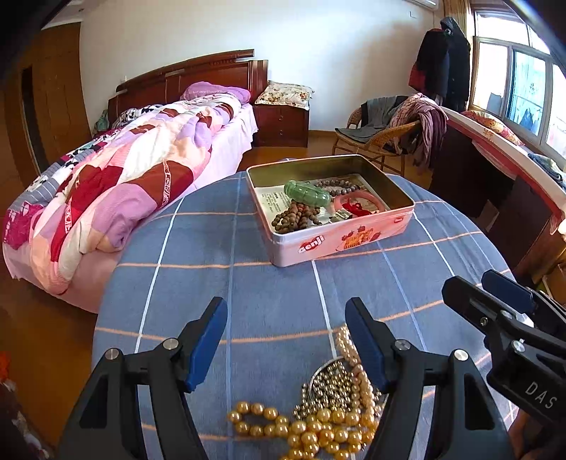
Say which is nearer to the lens: the glossy metal tin @ (339, 241) or the surface at (223, 358).
=> The surface at (223, 358).
Say which is nearer to the lens: the surface at (450, 154) or the surface at (269, 137).
=> The surface at (450, 154).
Say which is nearer to the lens: the surface at (319, 159) or the surface at (159, 329).
=> The surface at (159, 329).
Say which is nearer to the lens: the surface at (263, 371) or the surface at (315, 68).
=> The surface at (263, 371).
How much is the distance from the surface at (223, 358) to the glossy metal tin @ (339, 241) (cm)?
=> About 17.0 cm.
What distance separates the surface at (319, 159) from the surface at (269, 137) (cm)?
=> About 192.1 cm.
distance from the surface at (315, 68) to the surface at (159, 329) (cm)?
=> About 250.3 cm.
